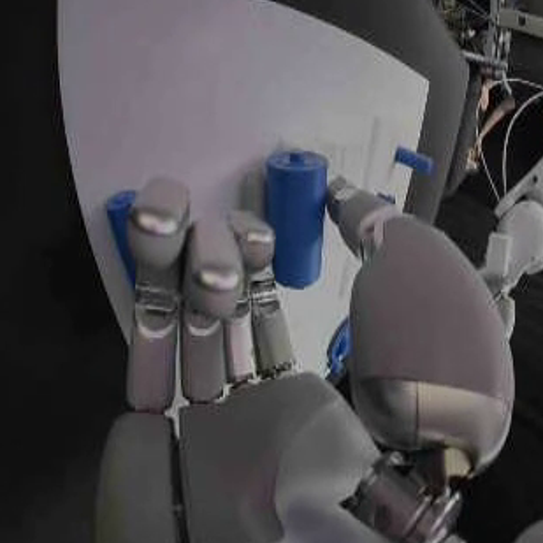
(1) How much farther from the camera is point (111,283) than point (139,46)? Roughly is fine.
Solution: 34 mm
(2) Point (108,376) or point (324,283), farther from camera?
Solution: Point (324,283)
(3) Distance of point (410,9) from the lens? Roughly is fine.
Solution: 159 mm
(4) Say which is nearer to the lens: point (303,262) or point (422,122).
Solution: Point (303,262)
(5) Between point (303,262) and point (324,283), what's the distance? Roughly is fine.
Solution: 107 mm
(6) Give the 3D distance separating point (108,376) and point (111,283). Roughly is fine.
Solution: 55 mm
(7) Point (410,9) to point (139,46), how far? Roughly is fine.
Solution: 268 mm
